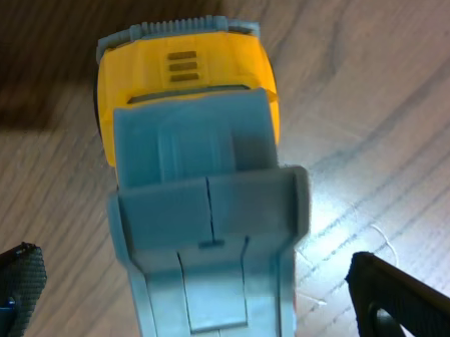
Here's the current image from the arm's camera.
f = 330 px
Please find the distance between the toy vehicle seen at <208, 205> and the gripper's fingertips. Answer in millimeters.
approx 33 mm
